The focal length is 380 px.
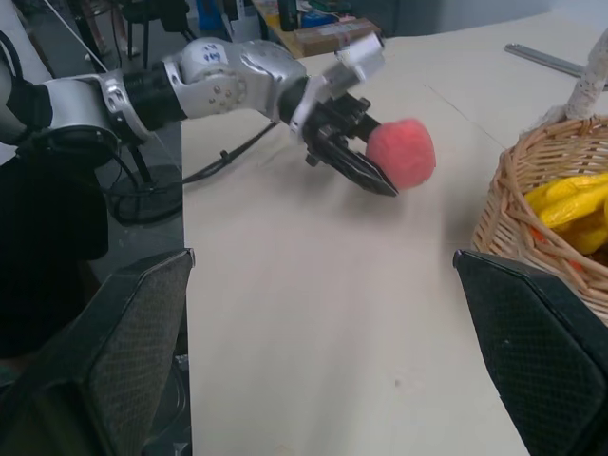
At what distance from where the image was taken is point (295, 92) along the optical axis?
0.340 m

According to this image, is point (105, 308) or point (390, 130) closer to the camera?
point (105, 308)

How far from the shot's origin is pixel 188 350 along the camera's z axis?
0.285m

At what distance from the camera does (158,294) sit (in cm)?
7.7

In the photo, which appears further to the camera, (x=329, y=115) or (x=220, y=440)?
(x=329, y=115)

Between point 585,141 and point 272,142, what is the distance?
0.324 meters

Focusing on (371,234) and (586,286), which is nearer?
(586,286)

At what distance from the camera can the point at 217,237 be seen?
37.2 cm

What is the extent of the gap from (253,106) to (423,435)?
0.993 feet

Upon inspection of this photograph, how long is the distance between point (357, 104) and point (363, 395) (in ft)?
0.792

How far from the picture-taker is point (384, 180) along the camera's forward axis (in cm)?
31.9

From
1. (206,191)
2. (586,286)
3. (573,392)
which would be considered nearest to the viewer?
(573,392)

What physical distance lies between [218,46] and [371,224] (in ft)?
0.702

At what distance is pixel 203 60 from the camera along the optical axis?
31.9cm

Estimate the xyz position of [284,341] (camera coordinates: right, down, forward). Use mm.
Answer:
(-11, 86, 283)

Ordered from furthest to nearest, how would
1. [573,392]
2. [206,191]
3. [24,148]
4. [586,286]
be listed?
[206,191] → [24,148] → [586,286] → [573,392]

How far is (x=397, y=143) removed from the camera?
316 millimetres

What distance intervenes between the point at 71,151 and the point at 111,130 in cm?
3.7

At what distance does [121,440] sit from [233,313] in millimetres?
248

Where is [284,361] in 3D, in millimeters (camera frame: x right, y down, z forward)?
(-10, 97, 271)

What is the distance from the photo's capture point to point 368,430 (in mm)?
233

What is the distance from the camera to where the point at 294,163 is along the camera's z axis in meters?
0.444

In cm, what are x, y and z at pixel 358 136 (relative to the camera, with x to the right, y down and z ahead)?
(5.8, -8.8, 36.1)
